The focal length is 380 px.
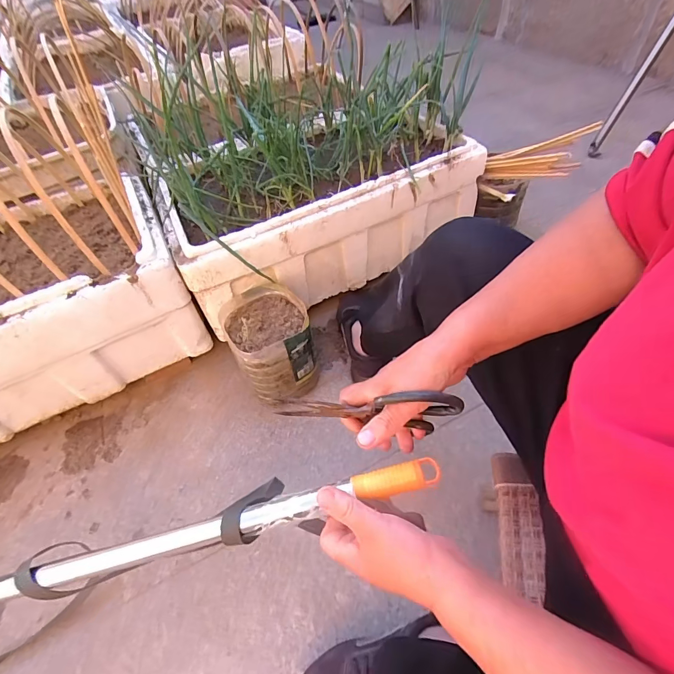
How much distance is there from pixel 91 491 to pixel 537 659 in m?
0.758

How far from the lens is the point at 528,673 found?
9.24 inches

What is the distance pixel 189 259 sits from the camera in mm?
665

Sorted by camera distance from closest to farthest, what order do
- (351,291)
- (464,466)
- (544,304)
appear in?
(544,304) → (464,466) → (351,291)

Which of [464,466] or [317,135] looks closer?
[464,466]

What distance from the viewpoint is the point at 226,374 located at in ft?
2.749

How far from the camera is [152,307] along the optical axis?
0.672 meters

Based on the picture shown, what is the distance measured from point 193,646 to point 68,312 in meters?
0.541

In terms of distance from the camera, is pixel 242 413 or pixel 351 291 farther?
pixel 351 291

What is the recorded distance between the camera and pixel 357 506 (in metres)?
0.332

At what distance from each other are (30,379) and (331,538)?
0.615 meters

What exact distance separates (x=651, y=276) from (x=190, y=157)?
909 mm

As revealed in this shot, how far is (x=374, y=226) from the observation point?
0.813 metres

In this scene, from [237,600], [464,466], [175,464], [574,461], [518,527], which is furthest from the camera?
[175,464]

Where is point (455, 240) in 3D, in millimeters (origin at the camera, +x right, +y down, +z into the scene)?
(137, -111, 431)

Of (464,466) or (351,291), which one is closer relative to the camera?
(464,466)

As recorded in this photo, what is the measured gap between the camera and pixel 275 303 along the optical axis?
29.35 inches

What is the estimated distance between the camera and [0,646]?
0.565 m

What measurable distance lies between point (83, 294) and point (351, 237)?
0.500 meters

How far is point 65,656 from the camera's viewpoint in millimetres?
551

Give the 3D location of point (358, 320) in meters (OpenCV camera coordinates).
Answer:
(0.044, -0.035, 0.777)

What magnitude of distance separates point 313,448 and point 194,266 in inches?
15.69

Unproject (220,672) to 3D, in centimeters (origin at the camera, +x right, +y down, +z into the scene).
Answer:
(-16.3, 47.2, 52.8)
